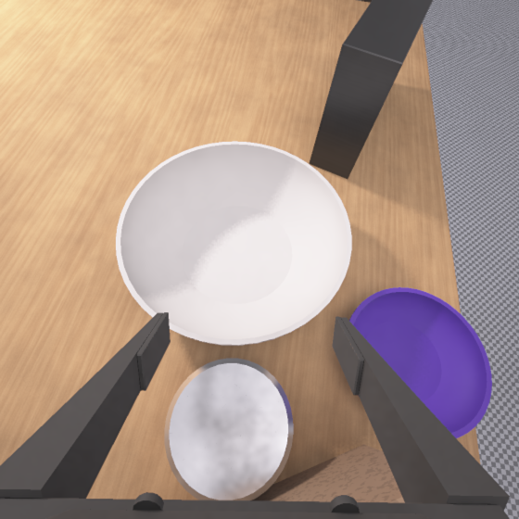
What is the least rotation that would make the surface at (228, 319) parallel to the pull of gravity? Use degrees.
approx. 54 degrees
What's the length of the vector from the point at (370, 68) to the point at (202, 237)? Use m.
approx. 0.201 m
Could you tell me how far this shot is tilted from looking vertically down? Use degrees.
approx. 26 degrees
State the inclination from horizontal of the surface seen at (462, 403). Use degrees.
approx. 50 degrees
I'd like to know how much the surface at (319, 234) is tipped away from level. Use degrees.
approx. 43 degrees
